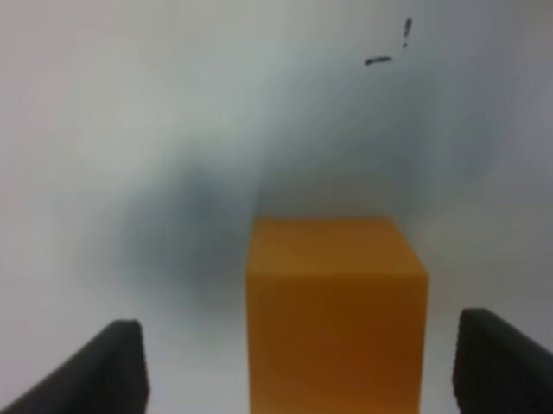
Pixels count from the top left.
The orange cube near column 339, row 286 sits 0.021 metres from the gripper's fingertips.
